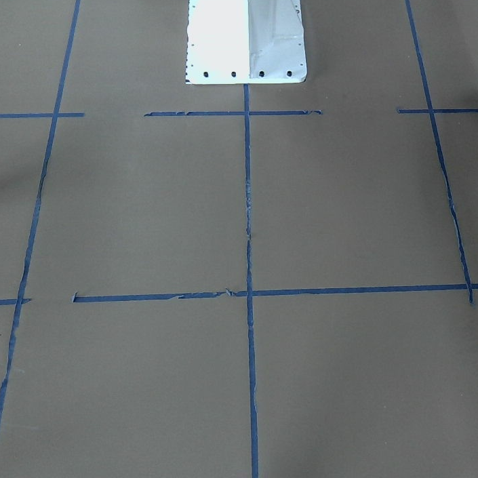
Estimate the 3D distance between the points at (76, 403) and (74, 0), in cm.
91.9
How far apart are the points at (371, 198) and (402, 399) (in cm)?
37.7
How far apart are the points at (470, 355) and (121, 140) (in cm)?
78.3
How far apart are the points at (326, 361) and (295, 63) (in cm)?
64.9
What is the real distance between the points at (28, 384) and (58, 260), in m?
0.216
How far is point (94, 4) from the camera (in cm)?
111.2
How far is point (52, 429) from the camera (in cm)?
73.1
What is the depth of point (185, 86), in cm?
101.9
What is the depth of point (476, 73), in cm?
107.3
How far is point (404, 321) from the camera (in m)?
0.828
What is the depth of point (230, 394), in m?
0.763
